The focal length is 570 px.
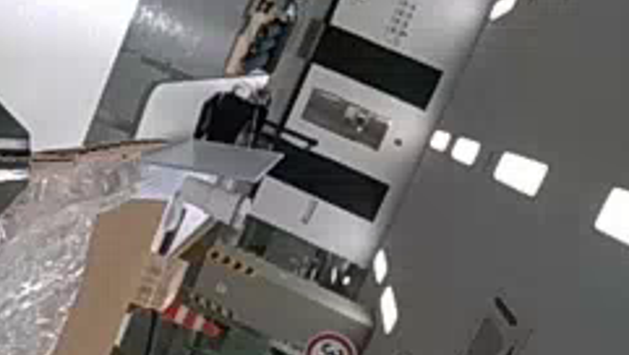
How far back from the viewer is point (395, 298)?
26.163ft

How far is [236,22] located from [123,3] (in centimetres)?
388.2

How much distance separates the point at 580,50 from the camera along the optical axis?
5.33 m

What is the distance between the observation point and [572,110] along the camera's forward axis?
4886 mm

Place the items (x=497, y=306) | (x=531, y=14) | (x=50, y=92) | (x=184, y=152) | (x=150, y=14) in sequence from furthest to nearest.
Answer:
1. (x=531, y=14)
2. (x=497, y=306)
3. (x=150, y=14)
4. (x=184, y=152)
5. (x=50, y=92)

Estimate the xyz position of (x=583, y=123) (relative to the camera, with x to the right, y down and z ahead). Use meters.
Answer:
(2.052, -0.418, 4.557)

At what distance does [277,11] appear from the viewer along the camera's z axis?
5.16 m

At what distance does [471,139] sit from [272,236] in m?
4.39

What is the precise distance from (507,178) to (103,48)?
551.1 centimetres

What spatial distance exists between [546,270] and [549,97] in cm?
215.7

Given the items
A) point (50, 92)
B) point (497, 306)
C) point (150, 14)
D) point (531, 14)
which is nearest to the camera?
point (50, 92)

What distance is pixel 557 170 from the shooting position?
15.296ft

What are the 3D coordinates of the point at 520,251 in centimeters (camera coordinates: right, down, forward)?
(159.6, 57.9, 462.2)

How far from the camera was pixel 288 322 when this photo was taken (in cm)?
829.9

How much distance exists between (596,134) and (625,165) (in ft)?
2.11

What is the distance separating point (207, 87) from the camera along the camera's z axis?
1349mm

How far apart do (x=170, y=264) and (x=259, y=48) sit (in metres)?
4.03

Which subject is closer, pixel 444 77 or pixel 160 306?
pixel 160 306

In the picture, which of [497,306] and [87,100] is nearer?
[87,100]

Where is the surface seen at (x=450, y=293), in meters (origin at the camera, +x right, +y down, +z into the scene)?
(1.332, 1.156, 5.840)

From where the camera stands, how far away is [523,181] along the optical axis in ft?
17.10

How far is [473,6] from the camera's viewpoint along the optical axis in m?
9.97

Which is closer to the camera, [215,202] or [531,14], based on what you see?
[215,202]
